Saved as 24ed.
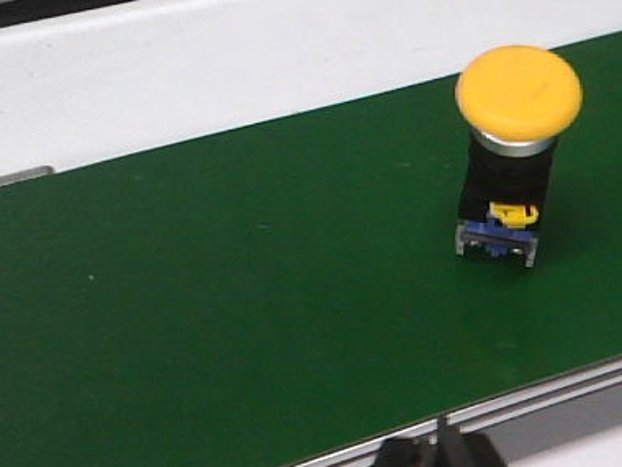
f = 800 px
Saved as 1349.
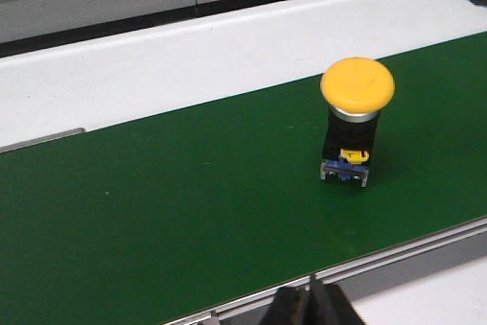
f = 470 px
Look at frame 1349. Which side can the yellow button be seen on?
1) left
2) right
2) right
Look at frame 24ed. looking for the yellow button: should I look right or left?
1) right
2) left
1) right
